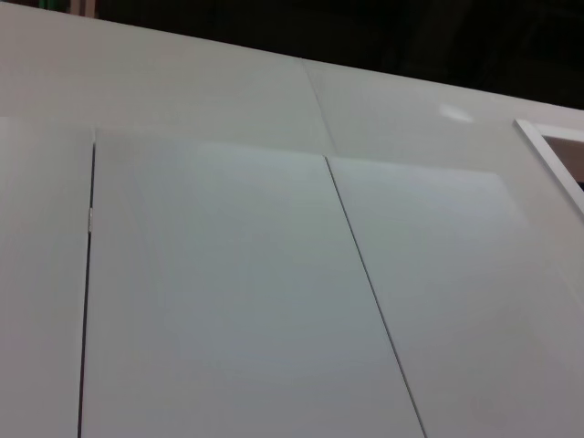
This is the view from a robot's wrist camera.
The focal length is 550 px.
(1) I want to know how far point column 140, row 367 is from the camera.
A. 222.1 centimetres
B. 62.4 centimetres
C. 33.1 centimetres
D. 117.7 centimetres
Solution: B. 62.4 centimetres
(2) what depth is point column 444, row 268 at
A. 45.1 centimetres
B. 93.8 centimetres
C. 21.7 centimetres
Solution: B. 93.8 centimetres
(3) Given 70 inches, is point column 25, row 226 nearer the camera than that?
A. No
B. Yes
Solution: B. Yes
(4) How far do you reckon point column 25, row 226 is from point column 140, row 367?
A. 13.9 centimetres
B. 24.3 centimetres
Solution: B. 24.3 centimetres
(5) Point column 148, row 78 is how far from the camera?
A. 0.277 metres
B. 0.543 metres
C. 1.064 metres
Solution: C. 1.064 metres
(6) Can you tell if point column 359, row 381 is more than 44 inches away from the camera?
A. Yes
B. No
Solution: B. No
